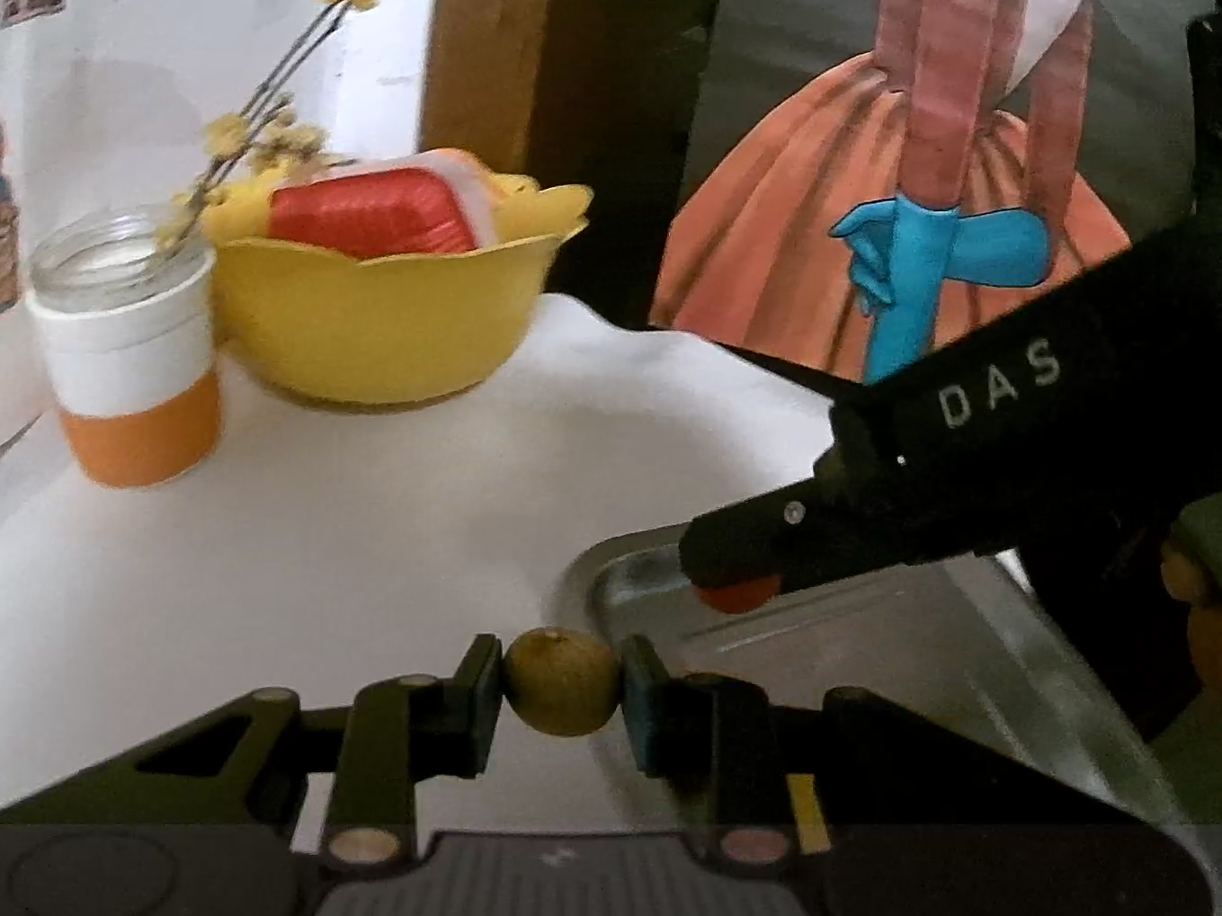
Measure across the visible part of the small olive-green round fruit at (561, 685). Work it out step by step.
Real span ≈ 2.5 cm
Edges: (561, 627), (561, 737)
Span in the image = 737 − 627 = 110 px
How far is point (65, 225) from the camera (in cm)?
21.4
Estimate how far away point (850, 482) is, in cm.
12.9
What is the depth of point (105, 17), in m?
0.182
